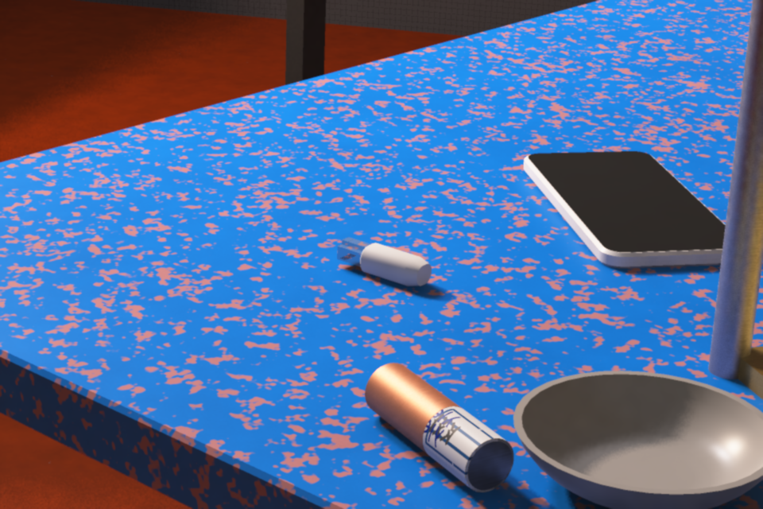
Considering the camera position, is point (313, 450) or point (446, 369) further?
point (446, 369)

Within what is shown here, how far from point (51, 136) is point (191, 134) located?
2.38 meters

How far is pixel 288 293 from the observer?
30.16 inches

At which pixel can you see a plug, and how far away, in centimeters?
(385, 262), 77.8 centimeters

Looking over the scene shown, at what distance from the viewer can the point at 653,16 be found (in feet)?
4.27

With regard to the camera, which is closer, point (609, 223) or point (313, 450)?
point (313, 450)

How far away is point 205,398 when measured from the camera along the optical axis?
664mm

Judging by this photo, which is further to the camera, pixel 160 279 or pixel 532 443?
pixel 160 279

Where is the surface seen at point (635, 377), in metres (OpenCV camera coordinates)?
(0.097, 0.047, 0.649)

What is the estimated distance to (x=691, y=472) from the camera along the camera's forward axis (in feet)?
2.02

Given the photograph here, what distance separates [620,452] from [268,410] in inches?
5.34

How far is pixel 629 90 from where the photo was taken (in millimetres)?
1104

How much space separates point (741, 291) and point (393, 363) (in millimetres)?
147

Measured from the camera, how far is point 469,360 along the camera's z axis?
2.318 feet

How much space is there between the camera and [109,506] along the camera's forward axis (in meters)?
2.00

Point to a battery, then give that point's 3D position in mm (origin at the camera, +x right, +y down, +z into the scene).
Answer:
(439, 427), at (21, 62, 611)

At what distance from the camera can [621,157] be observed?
3.094 ft

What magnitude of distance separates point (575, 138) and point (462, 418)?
0.42m

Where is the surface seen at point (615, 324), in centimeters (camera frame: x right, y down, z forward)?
(10.3, 3.1, 74.7)
